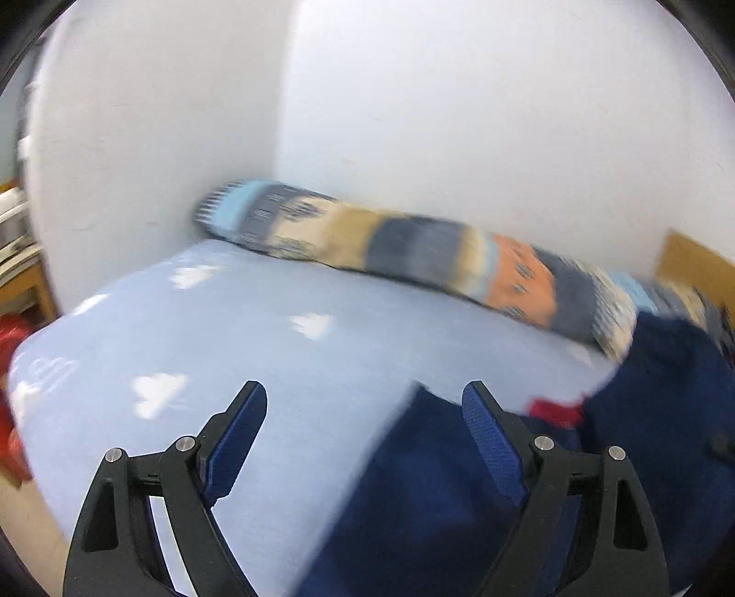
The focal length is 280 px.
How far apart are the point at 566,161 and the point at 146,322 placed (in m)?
1.426

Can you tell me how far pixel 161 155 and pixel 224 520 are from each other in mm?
923

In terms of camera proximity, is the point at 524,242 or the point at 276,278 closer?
the point at 276,278

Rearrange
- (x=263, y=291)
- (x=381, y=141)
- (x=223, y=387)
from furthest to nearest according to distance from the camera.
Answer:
1. (x=381, y=141)
2. (x=263, y=291)
3. (x=223, y=387)

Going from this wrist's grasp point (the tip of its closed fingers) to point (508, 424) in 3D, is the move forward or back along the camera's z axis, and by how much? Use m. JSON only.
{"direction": "back", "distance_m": 0.055}

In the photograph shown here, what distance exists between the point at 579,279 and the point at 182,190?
119.1cm

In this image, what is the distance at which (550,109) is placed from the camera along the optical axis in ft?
2.370

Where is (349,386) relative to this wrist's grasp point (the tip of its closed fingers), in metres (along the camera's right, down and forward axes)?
(-0.022, 0.076, 0.254)

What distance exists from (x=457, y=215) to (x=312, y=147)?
70.3 cm

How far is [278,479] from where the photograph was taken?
24.6cm

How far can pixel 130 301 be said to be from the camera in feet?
1.587

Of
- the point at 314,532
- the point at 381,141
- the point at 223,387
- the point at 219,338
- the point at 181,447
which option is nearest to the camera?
the point at 181,447

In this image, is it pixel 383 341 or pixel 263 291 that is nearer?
pixel 383 341

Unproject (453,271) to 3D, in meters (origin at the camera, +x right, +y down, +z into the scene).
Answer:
(0.202, -0.084, 0.626)

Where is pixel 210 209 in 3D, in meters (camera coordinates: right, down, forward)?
(-0.510, -0.323, 0.787)

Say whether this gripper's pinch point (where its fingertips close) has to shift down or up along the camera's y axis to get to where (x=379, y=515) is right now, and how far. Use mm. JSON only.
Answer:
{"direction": "down", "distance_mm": 159}

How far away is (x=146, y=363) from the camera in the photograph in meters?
0.345

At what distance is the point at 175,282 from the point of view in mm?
583

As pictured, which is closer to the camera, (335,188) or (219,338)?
(219,338)

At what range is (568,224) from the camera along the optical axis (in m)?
0.913

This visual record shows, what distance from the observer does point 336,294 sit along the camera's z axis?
24.41 inches

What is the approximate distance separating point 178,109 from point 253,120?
0.396 meters

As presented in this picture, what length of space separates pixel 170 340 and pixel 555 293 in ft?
2.657

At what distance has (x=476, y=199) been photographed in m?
1.011

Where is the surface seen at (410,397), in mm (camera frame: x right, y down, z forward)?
(59, 116, 350)

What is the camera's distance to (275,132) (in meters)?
1.078

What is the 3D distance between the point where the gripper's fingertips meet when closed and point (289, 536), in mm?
200
